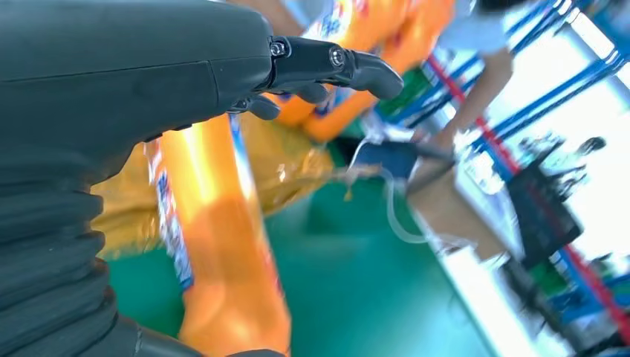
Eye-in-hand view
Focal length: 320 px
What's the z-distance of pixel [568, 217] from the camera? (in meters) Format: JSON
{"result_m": 1.43}

